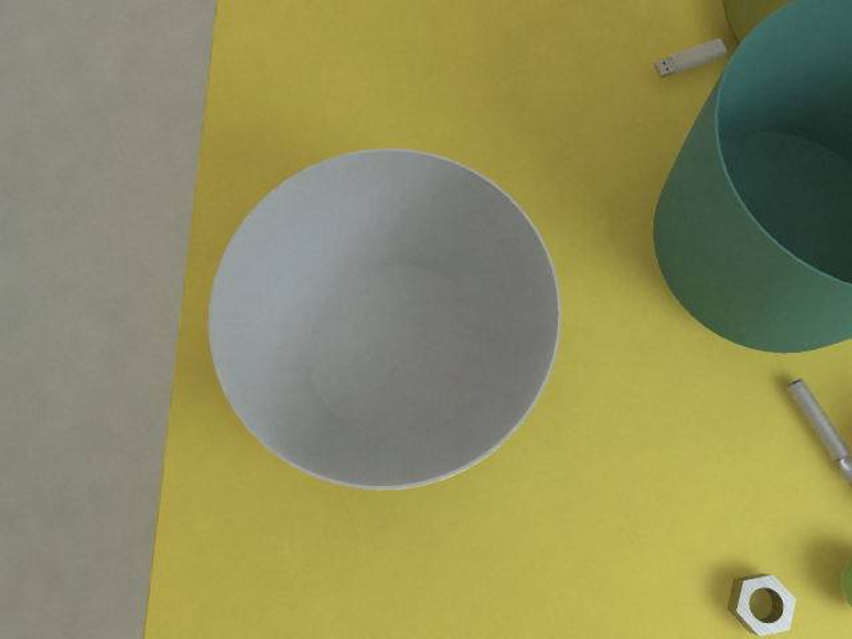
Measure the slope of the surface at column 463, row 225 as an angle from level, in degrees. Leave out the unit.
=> 67
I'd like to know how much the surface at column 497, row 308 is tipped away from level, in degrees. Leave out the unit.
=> 53
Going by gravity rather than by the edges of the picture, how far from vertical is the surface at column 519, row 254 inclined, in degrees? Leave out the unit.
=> 13
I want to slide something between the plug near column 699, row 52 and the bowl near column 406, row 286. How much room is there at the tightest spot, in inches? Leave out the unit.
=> 7.7
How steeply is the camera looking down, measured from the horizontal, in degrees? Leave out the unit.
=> 75
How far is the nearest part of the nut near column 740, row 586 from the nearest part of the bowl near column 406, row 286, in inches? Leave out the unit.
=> 6.8
